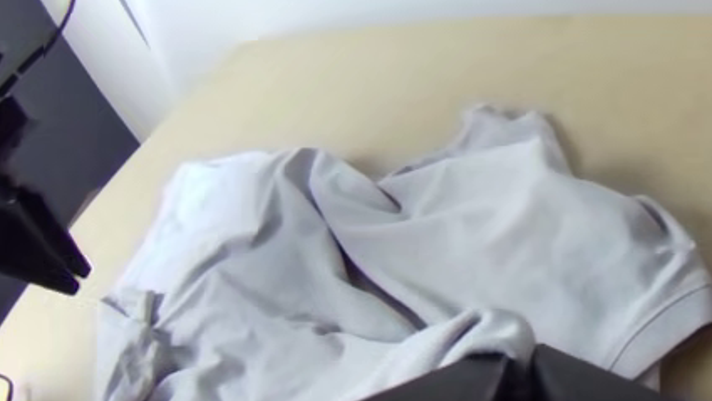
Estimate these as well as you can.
What's the camera's distance to the spot at pixel (x=436, y=311)? Use centimetres.
32.1
camera to the spot at pixel (x=458, y=388) distance pls
Use centimetres.
7.4
distance the spot at pixel (x=94, y=192) and the spot at pixel (x=436, y=311)
Use centimetres.
168.9
What's the distance to the spot at pixel (x=473, y=390) from the camera position? Use centimetres.
7.3
I want the one farther from the camera, the spot at pixel (x=632, y=279) or the spot at pixel (x=94, y=192).
spot at pixel (x=94, y=192)
